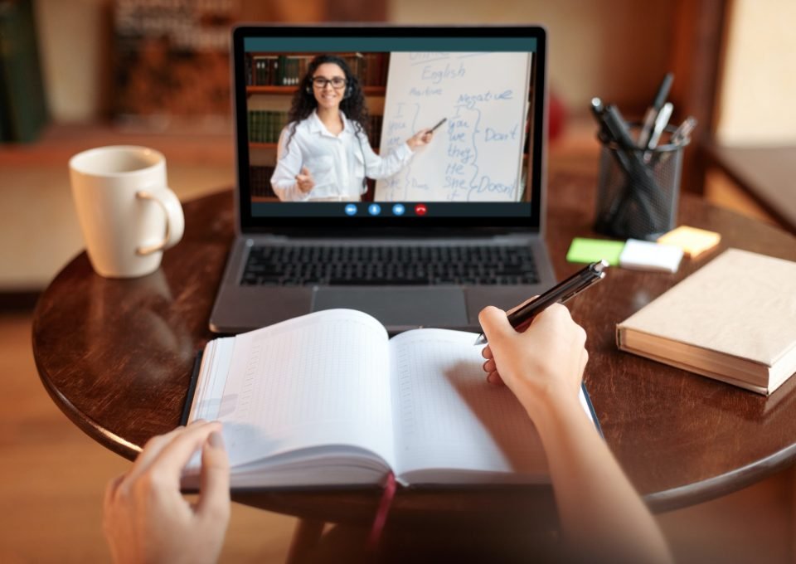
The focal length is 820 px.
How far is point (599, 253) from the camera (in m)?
1.121
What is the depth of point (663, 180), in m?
1.140
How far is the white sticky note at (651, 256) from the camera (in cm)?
107.3
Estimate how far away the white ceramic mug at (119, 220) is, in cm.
103.4
